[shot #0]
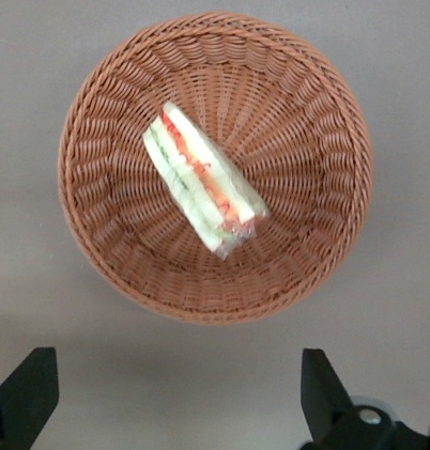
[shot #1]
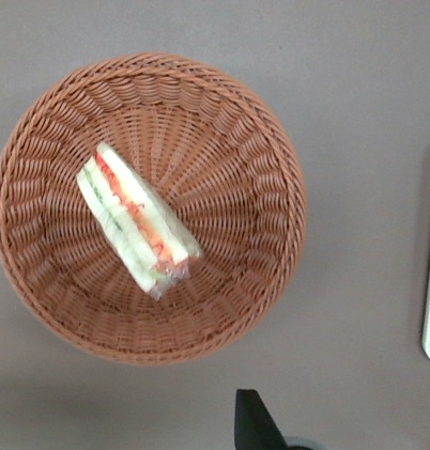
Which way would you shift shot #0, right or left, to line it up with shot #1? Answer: left
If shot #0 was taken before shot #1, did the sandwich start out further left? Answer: no
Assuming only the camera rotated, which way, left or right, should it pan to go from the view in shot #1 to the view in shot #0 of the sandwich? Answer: left
